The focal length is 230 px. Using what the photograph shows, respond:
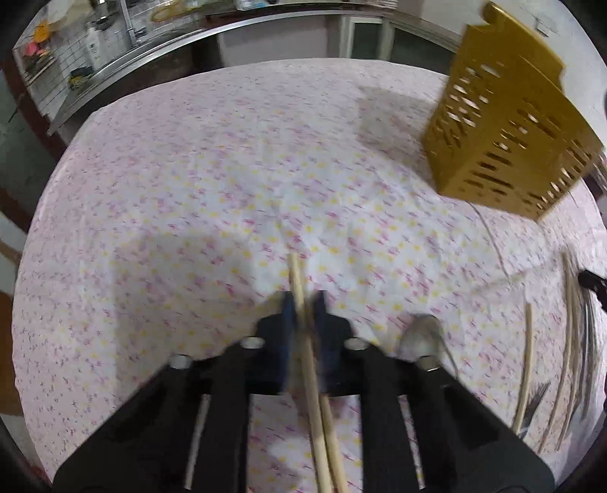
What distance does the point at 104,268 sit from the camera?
0.129 m

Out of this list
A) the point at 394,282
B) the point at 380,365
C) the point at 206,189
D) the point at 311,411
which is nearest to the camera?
the point at 380,365

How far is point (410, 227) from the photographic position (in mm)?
148

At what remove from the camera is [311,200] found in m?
0.154

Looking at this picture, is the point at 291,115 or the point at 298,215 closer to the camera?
the point at 298,215

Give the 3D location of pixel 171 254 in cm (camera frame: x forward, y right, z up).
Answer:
(13.6, -8.6, -0.8)

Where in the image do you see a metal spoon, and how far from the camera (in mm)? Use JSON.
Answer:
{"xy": [425, 334], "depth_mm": 118}

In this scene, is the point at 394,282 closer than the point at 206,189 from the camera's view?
Yes

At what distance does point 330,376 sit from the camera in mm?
69

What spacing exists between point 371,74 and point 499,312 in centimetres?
31.5

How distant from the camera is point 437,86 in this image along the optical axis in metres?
0.264

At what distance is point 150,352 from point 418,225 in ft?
0.636

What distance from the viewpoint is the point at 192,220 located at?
0.147 metres

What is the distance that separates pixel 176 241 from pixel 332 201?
0.108 metres

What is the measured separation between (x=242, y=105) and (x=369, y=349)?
240 mm

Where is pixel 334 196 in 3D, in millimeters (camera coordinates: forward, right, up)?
(156, 21, 31)

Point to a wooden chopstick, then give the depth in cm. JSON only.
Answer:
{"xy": [298, 277], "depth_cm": 12.8}

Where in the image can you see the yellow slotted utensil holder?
[504, 124]

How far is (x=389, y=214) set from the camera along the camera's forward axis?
0.151m

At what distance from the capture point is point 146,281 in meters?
0.127
